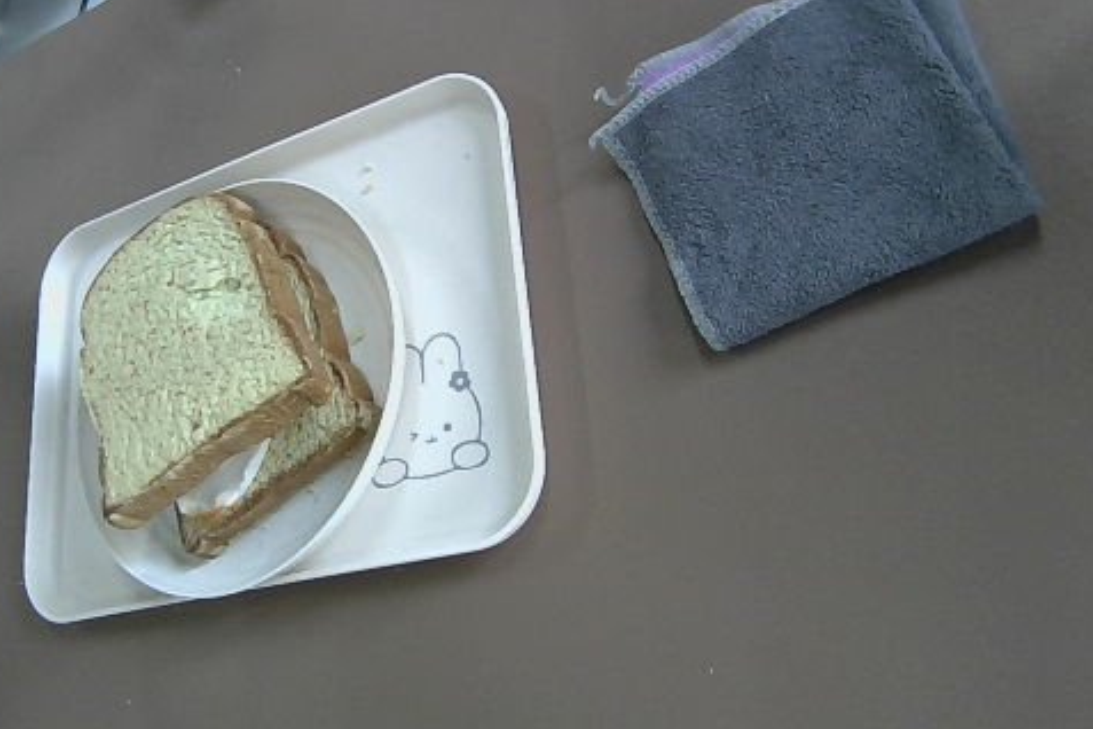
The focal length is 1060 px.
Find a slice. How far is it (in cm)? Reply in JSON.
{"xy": [200, 351], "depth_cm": 47.3}
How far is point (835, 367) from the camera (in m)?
0.38
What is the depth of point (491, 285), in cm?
46.7
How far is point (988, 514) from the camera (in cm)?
34.5
